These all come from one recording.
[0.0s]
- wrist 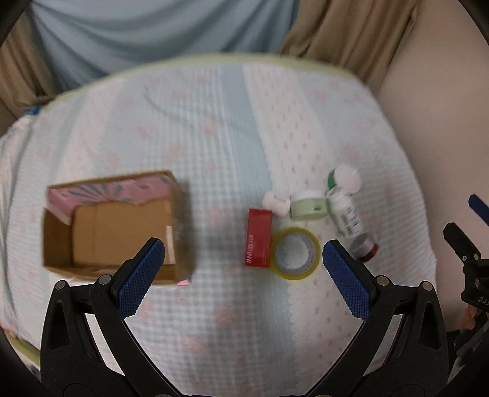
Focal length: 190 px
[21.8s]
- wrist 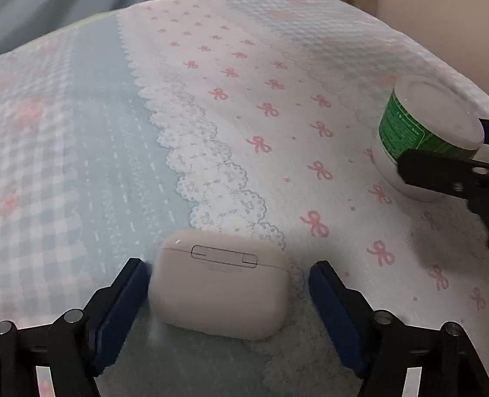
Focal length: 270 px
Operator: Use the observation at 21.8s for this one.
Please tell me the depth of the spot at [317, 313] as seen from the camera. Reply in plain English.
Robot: That's 3.8 in.
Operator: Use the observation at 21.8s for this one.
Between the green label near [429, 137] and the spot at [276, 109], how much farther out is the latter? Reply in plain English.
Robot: Around 2.2 in deeper.
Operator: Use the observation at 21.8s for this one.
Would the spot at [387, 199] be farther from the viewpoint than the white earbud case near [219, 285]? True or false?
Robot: true
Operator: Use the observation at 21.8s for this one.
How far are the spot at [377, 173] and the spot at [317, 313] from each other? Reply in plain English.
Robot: ~3.5 in
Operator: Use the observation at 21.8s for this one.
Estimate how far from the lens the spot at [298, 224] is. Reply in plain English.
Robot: 4.7 in from the camera.
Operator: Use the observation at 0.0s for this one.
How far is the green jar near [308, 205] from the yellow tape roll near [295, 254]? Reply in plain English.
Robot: It comes to 3.8 in.
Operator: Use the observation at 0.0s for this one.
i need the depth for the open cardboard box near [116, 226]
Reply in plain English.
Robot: It's 12.3 in away.
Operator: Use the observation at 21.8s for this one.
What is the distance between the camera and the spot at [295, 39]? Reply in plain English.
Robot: It's about 9.9 in away.
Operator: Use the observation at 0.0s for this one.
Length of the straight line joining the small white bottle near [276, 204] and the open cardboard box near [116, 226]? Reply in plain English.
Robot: Just about 13.0 in.
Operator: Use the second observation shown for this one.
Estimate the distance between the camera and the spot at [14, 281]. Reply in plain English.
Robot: Somewhere near 3.5 in.
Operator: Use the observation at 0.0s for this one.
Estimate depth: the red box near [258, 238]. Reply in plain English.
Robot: I'd estimate 12.2 in.
